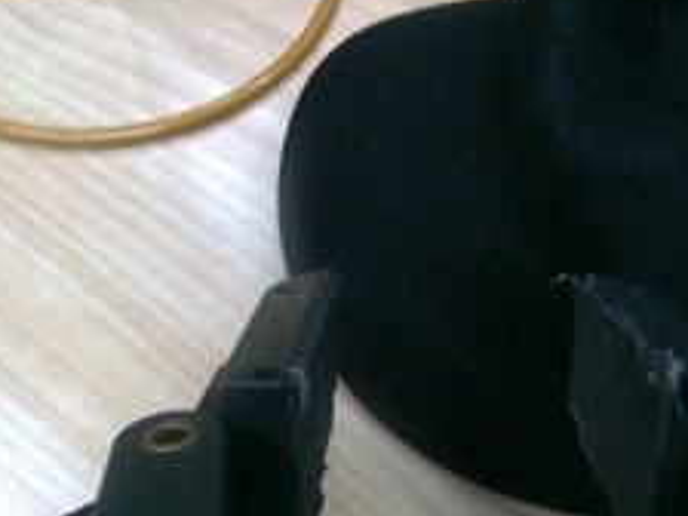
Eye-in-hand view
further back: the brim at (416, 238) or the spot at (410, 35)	the spot at (410, 35)
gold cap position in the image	gold cap not visible
